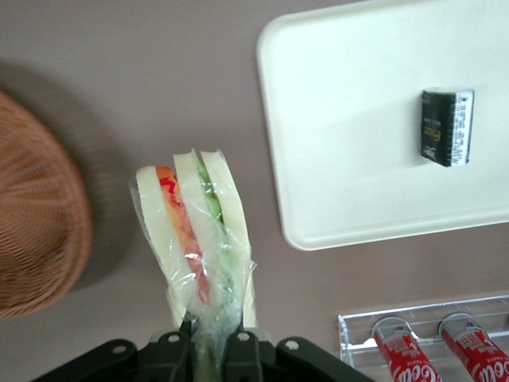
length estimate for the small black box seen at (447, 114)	74 mm
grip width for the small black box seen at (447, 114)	48 mm
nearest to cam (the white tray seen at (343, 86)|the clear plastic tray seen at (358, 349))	the white tray
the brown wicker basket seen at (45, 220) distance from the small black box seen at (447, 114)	459 mm
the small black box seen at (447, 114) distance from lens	296 mm
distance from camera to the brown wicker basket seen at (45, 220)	371 mm
